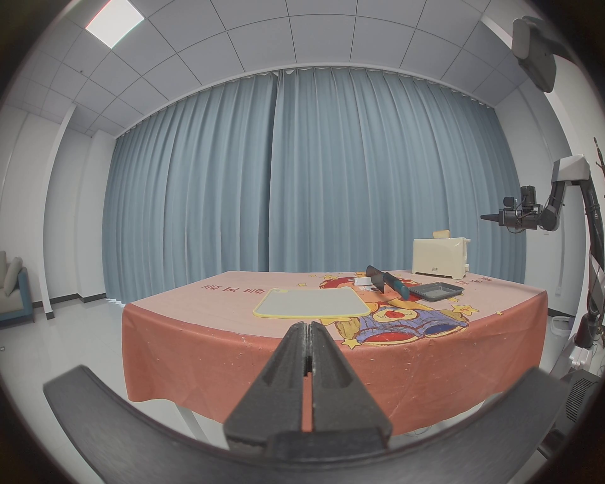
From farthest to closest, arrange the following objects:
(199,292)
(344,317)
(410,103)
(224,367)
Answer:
(410,103)
(199,292)
(344,317)
(224,367)

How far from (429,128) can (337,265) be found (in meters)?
1.656

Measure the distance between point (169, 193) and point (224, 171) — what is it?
2.313 ft

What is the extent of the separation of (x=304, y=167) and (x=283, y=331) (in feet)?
4.232

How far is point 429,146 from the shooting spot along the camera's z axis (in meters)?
1.189

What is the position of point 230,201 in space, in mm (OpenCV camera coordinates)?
(-623, -343, 1350)

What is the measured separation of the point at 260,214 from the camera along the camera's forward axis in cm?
130.1

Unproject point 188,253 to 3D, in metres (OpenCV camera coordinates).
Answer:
(-1.092, 0.119, 1.391)

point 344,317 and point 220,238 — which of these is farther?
point 220,238

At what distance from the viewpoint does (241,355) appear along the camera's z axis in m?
0.220

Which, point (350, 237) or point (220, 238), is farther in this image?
point (220, 238)

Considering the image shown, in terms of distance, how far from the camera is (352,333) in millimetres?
249

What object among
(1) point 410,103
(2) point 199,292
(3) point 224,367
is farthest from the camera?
(1) point 410,103

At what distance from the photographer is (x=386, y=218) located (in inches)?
48.93

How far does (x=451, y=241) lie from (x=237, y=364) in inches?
30.72

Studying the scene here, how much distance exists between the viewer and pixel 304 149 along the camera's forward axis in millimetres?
1297

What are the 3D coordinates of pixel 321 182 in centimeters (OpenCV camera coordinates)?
(15.7, -45.9, 126.1)

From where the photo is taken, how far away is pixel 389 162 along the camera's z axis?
3.984 feet

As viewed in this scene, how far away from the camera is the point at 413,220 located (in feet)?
4.005

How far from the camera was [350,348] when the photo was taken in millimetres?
210

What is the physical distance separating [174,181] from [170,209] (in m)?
0.308

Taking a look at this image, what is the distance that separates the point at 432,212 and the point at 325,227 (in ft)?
3.189
